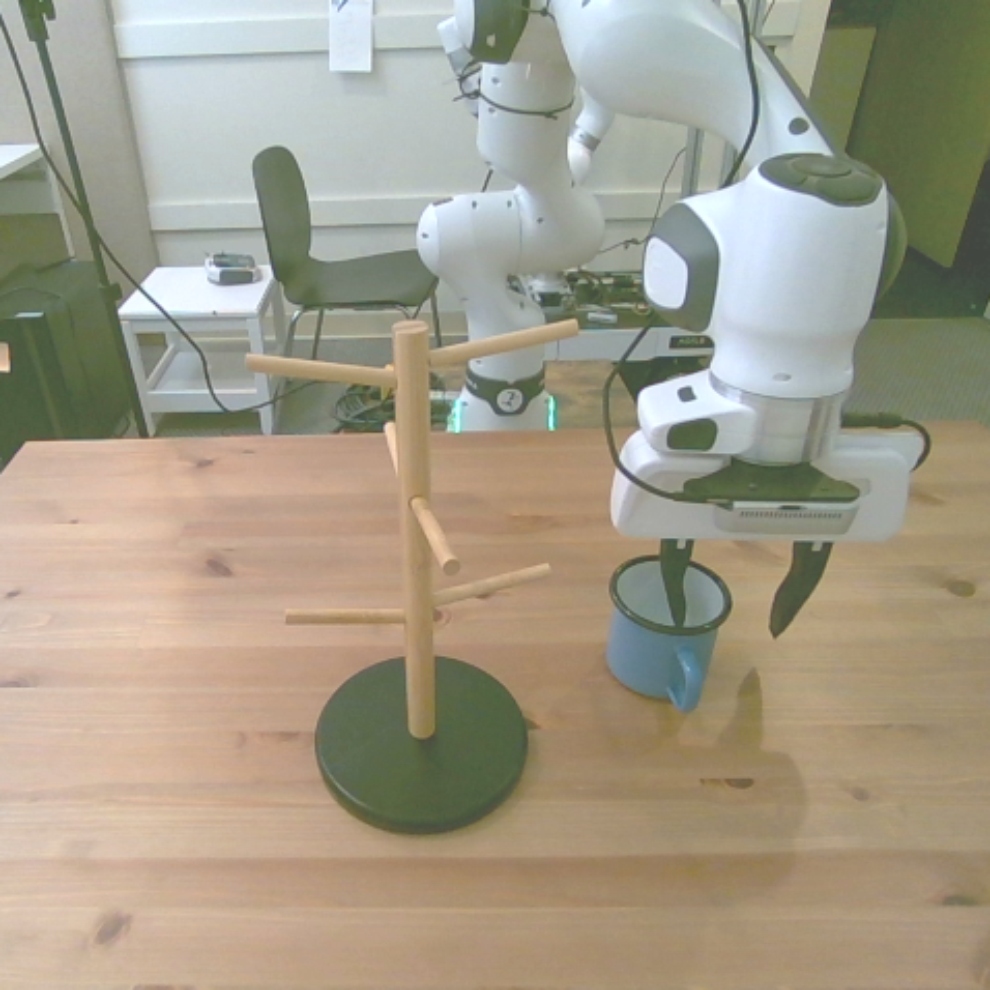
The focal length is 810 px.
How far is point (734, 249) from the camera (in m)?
0.508
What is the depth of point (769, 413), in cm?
51.6
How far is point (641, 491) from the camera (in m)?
0.580
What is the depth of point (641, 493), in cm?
58.1
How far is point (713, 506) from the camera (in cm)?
58.0
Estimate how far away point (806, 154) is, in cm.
49.2
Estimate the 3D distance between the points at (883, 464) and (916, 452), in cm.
3.0
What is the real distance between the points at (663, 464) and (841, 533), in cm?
14.0
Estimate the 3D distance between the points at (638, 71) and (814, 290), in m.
0.279
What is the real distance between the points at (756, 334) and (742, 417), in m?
0.053
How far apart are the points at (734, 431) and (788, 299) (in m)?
0.090
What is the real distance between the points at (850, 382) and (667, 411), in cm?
11.0
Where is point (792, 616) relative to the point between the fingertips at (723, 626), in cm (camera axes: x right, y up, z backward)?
4.2, 1.2, 2.6
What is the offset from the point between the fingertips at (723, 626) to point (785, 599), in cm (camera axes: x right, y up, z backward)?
3.4, 2.6, 3.3
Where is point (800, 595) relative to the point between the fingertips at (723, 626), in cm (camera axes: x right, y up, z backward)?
4.3, 3.0, 3.7
